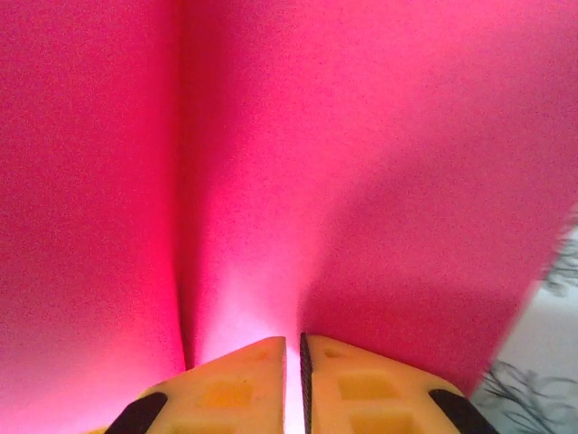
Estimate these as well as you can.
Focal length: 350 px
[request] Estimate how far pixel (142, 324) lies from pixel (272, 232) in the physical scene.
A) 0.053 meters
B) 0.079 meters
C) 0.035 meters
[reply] A)
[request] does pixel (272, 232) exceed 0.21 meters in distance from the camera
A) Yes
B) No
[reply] B)
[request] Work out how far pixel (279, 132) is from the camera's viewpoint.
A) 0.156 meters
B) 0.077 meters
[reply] B)
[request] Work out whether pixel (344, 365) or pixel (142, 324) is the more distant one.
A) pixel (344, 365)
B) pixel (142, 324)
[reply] B)
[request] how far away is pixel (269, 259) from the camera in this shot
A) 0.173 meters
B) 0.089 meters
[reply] B)
